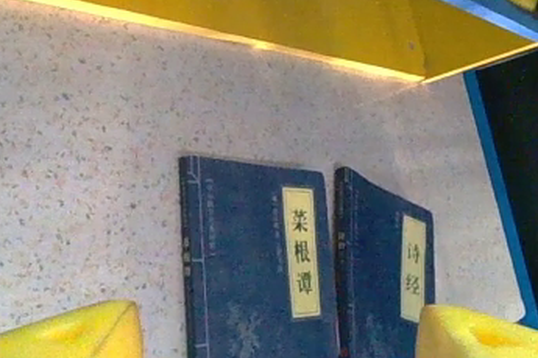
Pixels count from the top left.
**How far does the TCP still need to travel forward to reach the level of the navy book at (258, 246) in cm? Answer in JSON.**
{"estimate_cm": 25.7}

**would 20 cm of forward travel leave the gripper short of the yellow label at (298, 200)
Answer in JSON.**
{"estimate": true}

